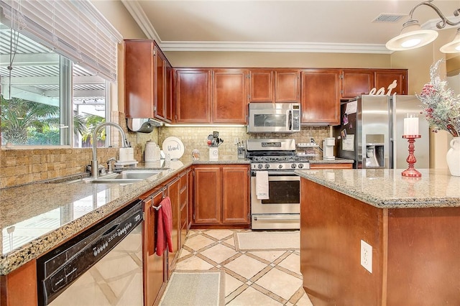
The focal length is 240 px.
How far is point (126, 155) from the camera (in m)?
2.244
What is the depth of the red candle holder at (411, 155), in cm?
152.8
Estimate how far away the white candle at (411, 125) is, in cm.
151.1
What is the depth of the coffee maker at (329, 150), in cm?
366.2
